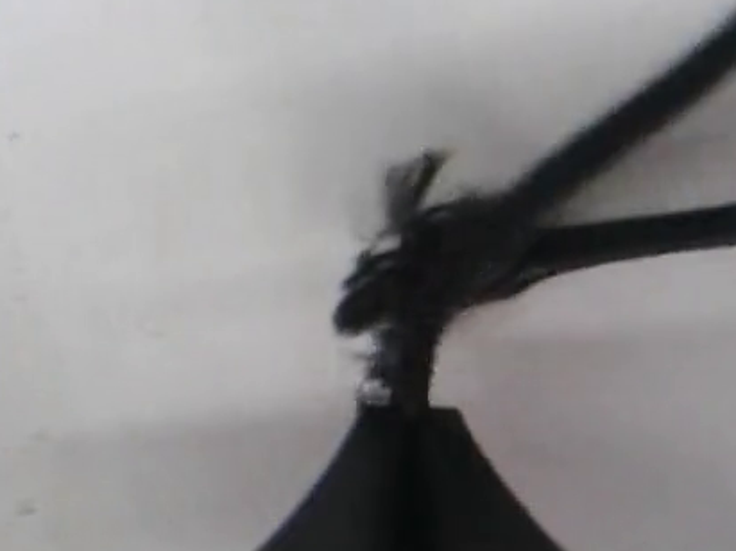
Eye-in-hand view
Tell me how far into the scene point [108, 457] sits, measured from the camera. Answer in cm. Point [108, 457] sits about 17.2 centimeters away.
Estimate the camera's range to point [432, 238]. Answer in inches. Approximately 5.6 inches.
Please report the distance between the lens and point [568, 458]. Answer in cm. The camera is 15.4 centimeters from point [568, 458].
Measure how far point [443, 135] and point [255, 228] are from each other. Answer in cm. It comes to 3.6 centimeters.
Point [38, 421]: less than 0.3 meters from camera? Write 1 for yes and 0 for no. 1
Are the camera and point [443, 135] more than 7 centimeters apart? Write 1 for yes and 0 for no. 1
